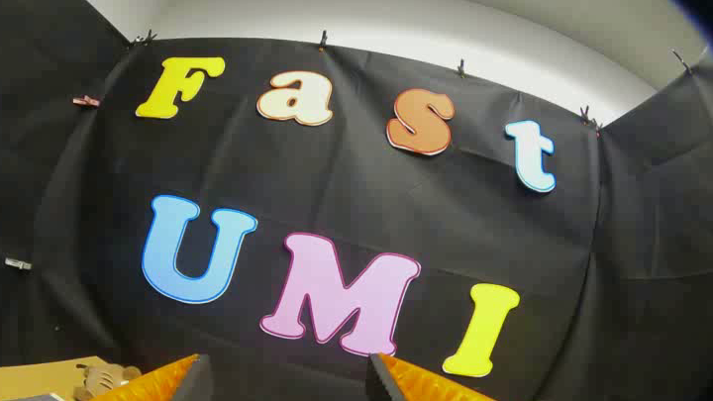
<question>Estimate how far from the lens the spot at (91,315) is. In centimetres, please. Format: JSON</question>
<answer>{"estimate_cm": 73.4}</answer>
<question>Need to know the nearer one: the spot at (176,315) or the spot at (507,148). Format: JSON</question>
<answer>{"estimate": "spot at (176,315)"}</answer>
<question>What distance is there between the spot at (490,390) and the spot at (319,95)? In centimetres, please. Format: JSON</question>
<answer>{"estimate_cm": 116.2}</answer>
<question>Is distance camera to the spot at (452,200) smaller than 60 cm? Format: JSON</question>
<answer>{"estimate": false}</answer>
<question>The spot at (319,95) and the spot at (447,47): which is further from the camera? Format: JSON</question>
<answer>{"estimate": "spot at (447,47)"}</answer>
